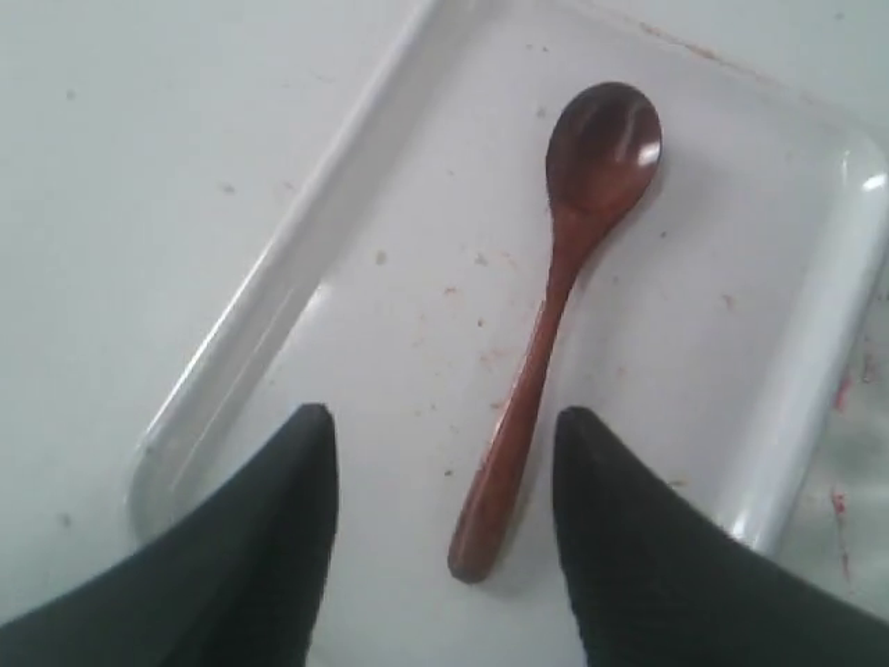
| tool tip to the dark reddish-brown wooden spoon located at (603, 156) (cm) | 16.6 |
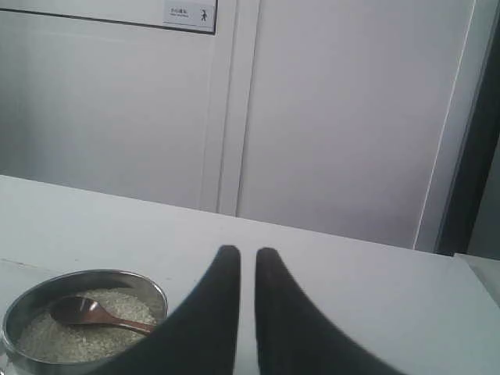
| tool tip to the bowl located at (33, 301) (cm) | 34.5 |
